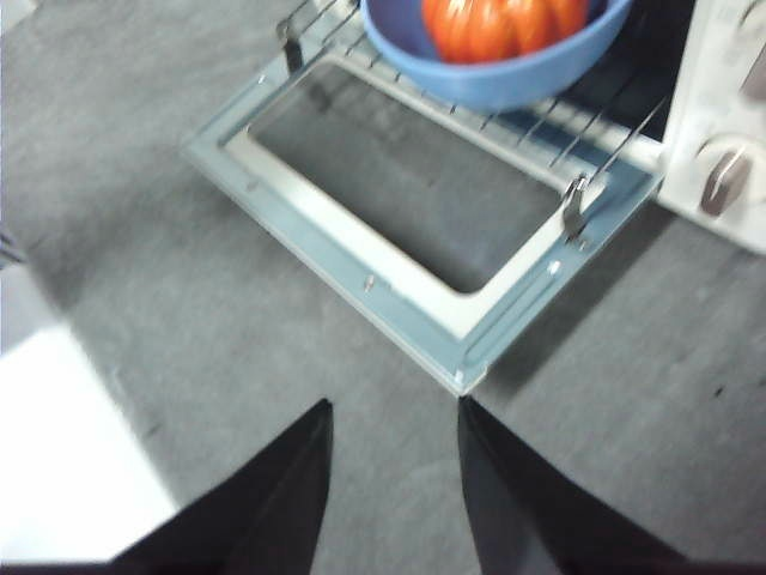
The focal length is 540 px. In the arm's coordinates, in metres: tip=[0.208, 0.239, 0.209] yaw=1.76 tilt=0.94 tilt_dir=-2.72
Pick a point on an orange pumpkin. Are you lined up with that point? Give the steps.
Orange pumpkin: pixel (472, 30)
Where the gripper would land if it went straight down: (499, 523)
Gap right in the picture ≈ 0.022 m (measured parallel to the ground, though from here the point appears left of the landing spot)
Gap up in the picture ≈ 0.214 m
Picture right, in the arm's axes = (cos(yaw), sin(yaw)) = (cos(1.76), sin(1.76)) = (-0.188, 0.982)
Picture up, in the arm's axes = (-sin(yaw), cos(yaw)) = (-0.982, -0.188)
Move = gap right × picture right + gap up × picture up = 0.022 × (-0.188, 0.982) + 0.214 × (-0.982, -0.188) = (-0.214, -0.019) m
Target = tip + move = (0.208, 0.239) + (-0.214, -0.019) = (-0.006, 0.220) m
Distance to move = √((-0.214)² + (-0.019)²) = 0.215 m
Lined up (within 0.02 m)? 0.215 ≥ 0.02, so no
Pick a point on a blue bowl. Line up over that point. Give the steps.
Blue bowl: pixel (506, 84)
Where the gripper would land if it went straight down: (499, 523)
Gap right in the picture ≈ 0.035 m
Gap up in the picture ≈ 0.171 m
Picture right, in the arm's axes = (cos(yaw), sin(yaw)) = (cos(1.76), sin(1.76)) = (-0.188, 0.982)
Picture up, in the arm's axes = (-sin(yaw), cos(yaw)) = (-0.982, -0.188)
Move = gap right × picture right + gap up × picture up = 0.035 × (-0.188, 0.982) + 0.171 × (-0.982, -0.188) = (-0.175, 0.002) m
Target = tip + move = (0.208, 0.239) + (-0.175, 0.002) = (0.033, 0.241) m
Distance to move = √((-0.175)² + 0.002²) = 0.175 m
Lined up before the move (within 0.02 m)? 0.175 ≥ 0.02, so no
